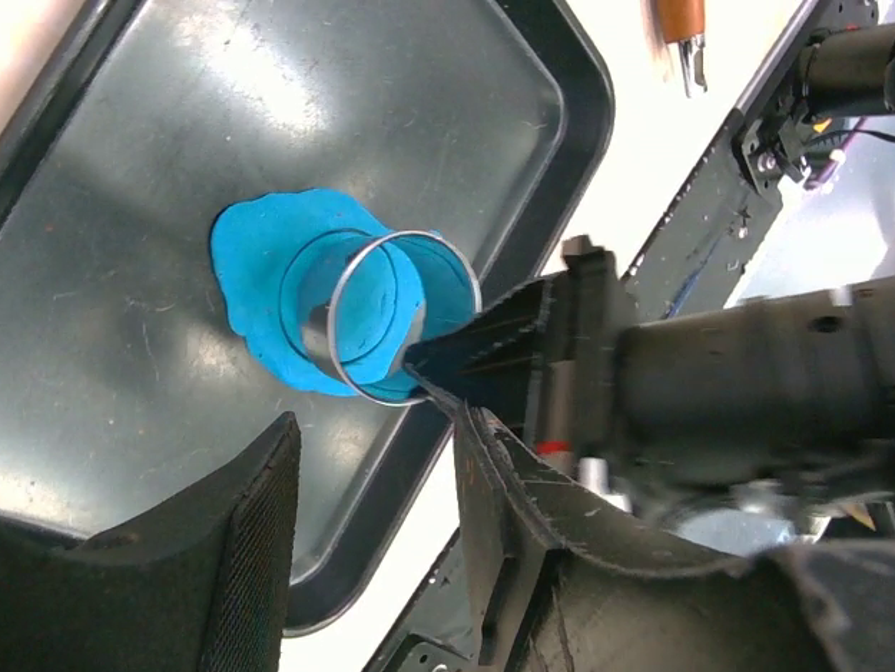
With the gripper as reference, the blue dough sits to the left.
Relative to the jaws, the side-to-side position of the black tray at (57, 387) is 0.129 m to the left.
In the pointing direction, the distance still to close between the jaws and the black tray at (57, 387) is 0.060 m.
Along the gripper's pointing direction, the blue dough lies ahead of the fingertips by 0.131 m.
